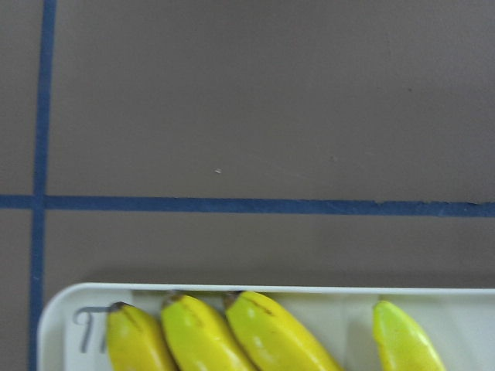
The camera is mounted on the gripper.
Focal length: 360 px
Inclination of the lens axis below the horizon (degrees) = 83 deg
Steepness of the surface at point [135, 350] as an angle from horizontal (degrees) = 6 deg
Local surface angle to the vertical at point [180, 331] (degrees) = 75 deg
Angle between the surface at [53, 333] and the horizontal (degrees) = 41 deg
